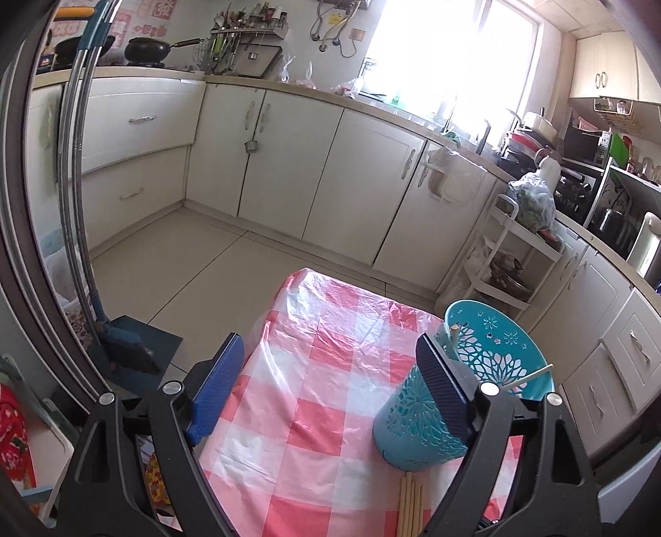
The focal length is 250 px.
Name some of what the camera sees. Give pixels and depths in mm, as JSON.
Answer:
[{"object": "basket", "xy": [496, 355], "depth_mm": 215}]

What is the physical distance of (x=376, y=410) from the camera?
0.854ft

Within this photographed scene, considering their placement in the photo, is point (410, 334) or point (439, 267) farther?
point (439, 267)

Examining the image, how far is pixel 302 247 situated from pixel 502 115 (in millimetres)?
1590

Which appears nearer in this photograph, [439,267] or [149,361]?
[149,361]

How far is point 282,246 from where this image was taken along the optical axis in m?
1.301

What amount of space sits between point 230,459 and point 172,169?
4.299ft

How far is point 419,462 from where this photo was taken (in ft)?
0.582

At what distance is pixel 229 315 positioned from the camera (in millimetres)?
840

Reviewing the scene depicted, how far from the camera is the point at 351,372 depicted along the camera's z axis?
0.296 m

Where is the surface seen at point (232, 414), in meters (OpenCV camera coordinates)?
(-0.092, 0.140, 0.203)

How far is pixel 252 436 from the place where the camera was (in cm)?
19.3

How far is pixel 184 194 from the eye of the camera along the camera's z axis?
125.5 cm

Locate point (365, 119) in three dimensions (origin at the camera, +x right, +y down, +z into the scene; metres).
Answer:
(0.155, -0.621, 0.921)

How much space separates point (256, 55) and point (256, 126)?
2.317ft

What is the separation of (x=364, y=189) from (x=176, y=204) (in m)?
1.033

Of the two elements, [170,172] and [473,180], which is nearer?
[473,180]

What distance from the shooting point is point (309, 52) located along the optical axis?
1.174 m
